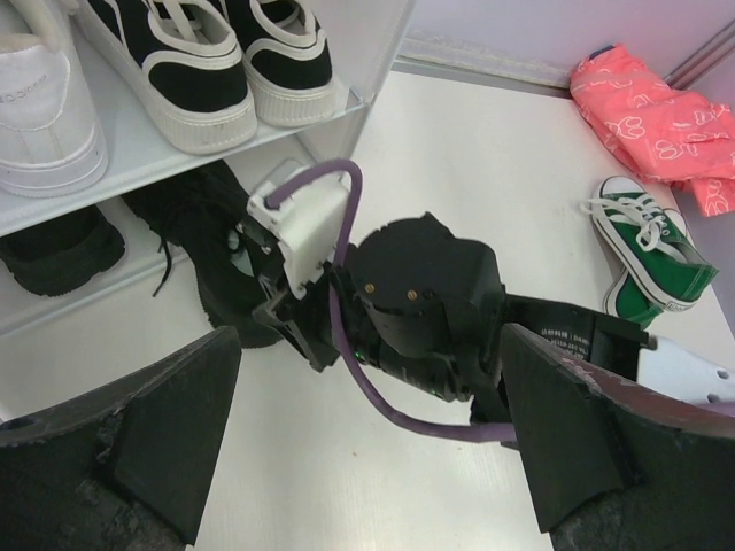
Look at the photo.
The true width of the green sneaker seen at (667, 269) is 0.095 meters.
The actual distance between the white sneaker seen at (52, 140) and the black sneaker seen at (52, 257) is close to 0.141 meters.
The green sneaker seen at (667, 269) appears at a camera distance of 0.581 meters.
